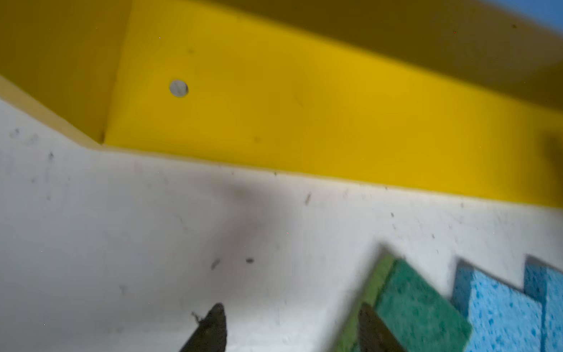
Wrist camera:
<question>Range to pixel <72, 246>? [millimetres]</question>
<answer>126</answer>
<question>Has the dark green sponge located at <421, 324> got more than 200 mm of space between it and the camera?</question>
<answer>no</answer>
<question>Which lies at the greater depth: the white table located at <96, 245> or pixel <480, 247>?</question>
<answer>pixel <480, 247></answer>
